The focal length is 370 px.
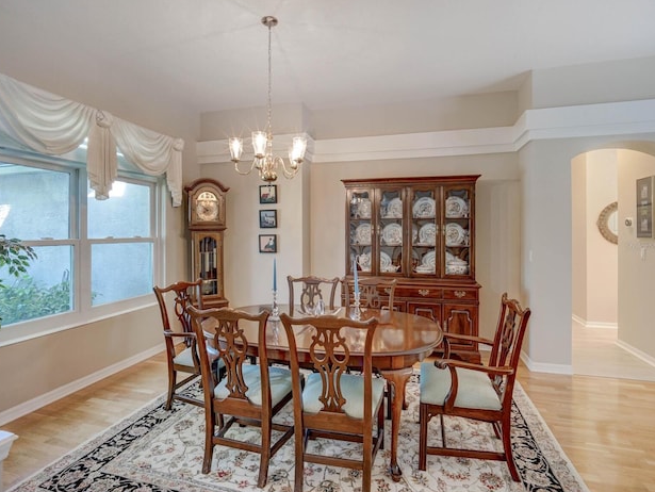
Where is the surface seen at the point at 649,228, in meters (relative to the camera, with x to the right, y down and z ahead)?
(3.35, -0.18, 3.90)

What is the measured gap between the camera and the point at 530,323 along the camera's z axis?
12.5 ft

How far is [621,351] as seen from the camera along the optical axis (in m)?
4.31

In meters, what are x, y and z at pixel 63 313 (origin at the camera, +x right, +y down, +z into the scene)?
(-2.35, 0.60, 3.30)

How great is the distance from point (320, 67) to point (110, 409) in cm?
351

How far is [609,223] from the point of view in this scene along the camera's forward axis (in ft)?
17.9

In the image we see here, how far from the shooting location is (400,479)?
2.07m

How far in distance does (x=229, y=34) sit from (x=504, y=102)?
10.1ft

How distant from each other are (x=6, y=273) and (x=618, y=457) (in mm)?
4433

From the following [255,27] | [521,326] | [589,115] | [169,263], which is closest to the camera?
[521,326]

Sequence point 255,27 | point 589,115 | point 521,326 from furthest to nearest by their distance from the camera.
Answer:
point 589,115
point 255,27
point 521,326

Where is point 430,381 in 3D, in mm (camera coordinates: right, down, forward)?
(624, 821, 2257)

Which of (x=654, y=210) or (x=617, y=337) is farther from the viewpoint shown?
(x=617, y=337)

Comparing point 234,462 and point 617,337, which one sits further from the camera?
point 617,337

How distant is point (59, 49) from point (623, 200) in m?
6.00

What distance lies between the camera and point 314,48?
325cm

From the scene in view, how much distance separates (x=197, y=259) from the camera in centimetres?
451

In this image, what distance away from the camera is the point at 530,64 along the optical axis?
3594mm

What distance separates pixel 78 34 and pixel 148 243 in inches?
83.5

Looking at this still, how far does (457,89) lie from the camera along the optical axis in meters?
4.19

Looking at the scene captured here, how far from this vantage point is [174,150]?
14.1 feet

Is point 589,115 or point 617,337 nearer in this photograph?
point 589,115

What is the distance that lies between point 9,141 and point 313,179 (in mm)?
3052
